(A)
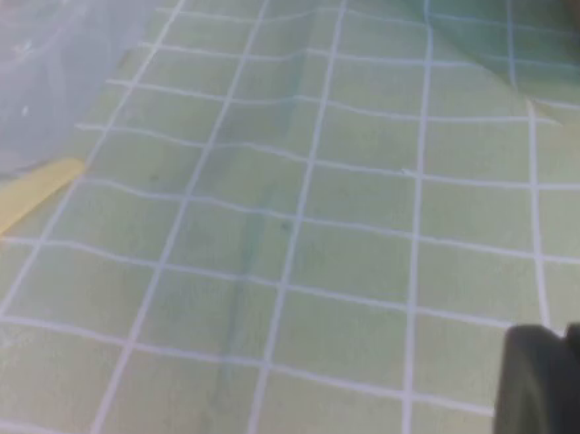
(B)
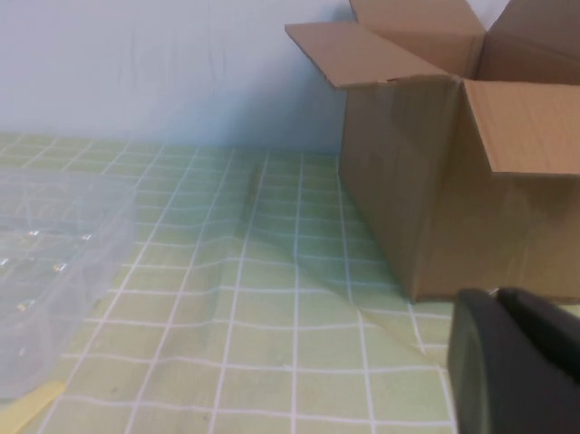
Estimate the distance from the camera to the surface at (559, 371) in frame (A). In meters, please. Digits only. 0.098
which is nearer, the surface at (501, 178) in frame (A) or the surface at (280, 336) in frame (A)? surface at (280, 336) in frame (A)
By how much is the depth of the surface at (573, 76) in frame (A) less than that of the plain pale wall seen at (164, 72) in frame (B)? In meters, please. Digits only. 0.273
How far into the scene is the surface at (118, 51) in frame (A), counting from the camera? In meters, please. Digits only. 0.388
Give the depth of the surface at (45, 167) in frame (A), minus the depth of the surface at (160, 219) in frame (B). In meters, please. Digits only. -0.212
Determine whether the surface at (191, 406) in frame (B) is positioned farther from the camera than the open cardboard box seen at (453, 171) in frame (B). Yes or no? No
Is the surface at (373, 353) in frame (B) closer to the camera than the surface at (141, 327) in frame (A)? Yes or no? No
